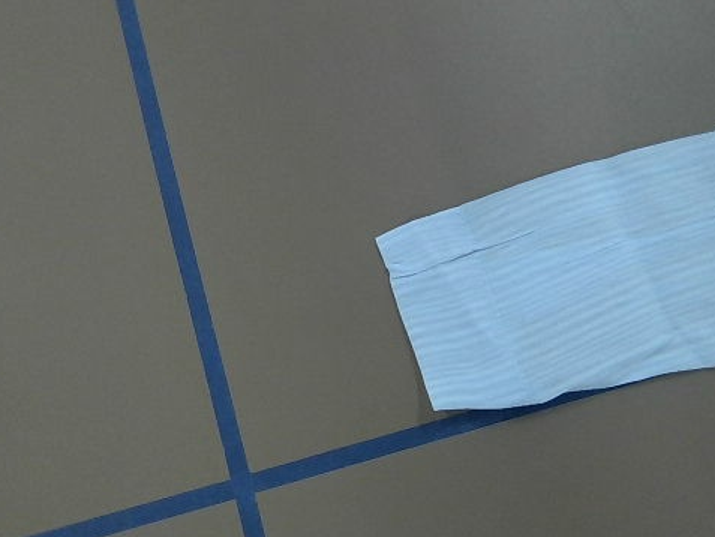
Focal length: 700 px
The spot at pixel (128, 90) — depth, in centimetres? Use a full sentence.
The camera sees the spot at pixel (128, 90) at a depth of 38.5 centimetres.
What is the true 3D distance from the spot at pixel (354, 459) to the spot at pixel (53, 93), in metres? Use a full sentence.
The spot at pixel (53, 93) lies at a distance from the spot at pixel (354, 459) of about 0.255 metres.
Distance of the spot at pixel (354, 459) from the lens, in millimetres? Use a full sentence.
From where the picture was taken, the spot at pixel (354, 459) is about 352 millimetres away.
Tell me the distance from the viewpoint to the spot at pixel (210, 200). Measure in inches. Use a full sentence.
The camera sees the spot at pixel (210, 200) at a depth of 14.8 inches.
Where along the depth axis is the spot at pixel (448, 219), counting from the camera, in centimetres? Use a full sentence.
The distance from the camera to the spot at pixel (448, 219) is 38.1 centimetres.
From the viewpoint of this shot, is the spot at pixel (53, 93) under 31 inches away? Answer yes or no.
Yes
